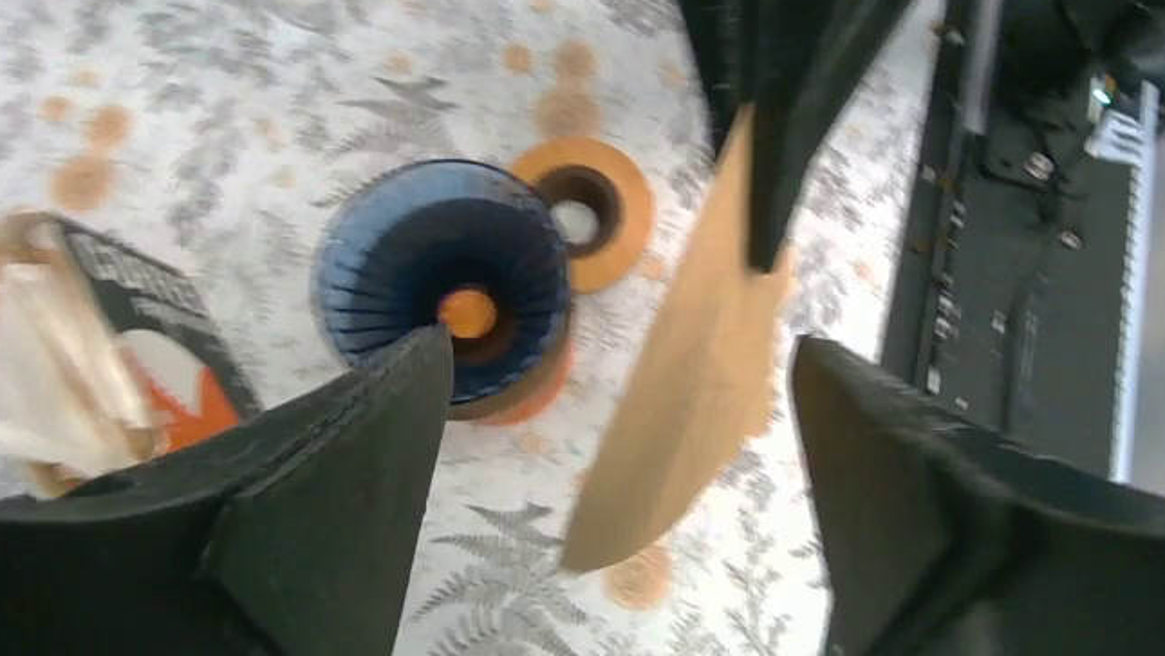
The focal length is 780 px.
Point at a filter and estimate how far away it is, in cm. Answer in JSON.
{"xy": [445, 243], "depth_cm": 34.4}
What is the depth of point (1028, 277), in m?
0.51
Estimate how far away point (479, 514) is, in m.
0.46
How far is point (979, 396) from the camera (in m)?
0.49
